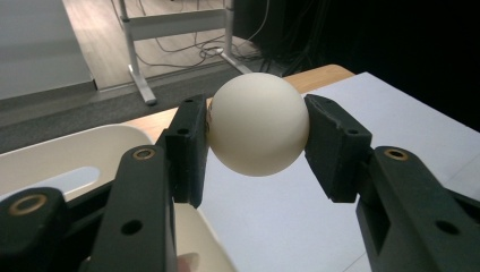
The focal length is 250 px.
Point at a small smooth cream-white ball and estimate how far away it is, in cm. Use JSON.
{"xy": [257, 118], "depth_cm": 10.0}
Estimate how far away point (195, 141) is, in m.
0.082
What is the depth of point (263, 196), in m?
0.340
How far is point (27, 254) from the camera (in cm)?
4.8
